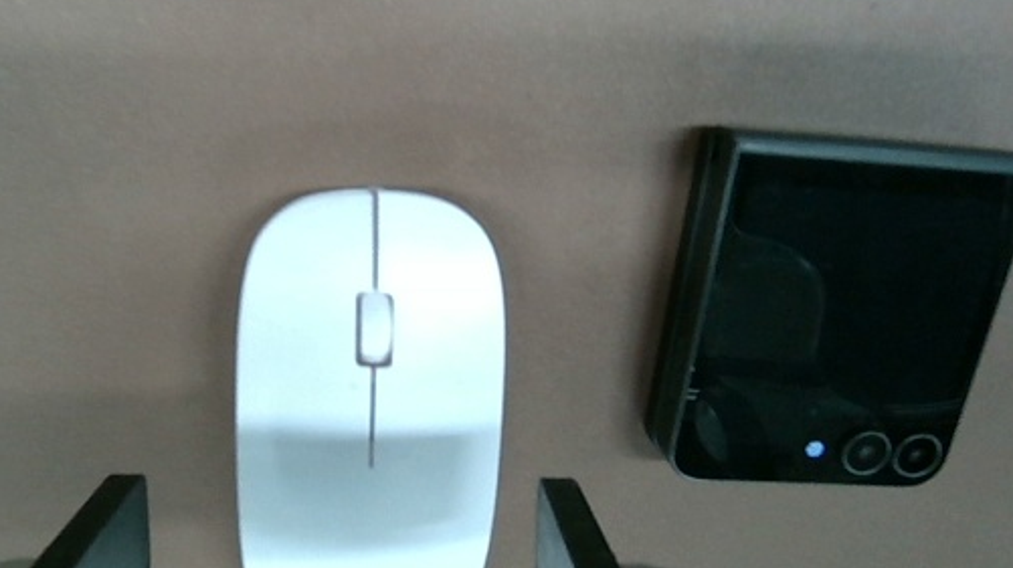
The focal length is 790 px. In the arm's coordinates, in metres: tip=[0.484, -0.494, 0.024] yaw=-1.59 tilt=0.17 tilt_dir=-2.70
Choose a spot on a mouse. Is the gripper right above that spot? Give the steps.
Mouse: pixel (373, 294)
Going straight down, the gripper lands at: (340, 523)
Offset right in the picture ≈ 0.009 m
Offset up in the picture ≈ 0.051 m
Picture right, in the arm's axes = (cos(yaw), sin(yaw)) = (cos(-1.59), sin(-1.59)) = (-0.019, -1.000)
Picture up, in the arm's axes = (-sin(yaw), cos(yaw)) = (1.000, -0.019)
Move = offset right * picture right + offset up * picture up = 0.009 * (-0.019, -1.000) + 0.051 * (1.000, -0.019) = (0.051, -0.010) m
New position = tip + move = (0.484, -0.494) + (0.051, -0.010) = (0.535, -0.504) m
Length of the move = sqrt(0.051^2 + (-0.010)^2) = 0.052 m
Lined up (within 0.02 m)? 0.052 >= 0.02, so no
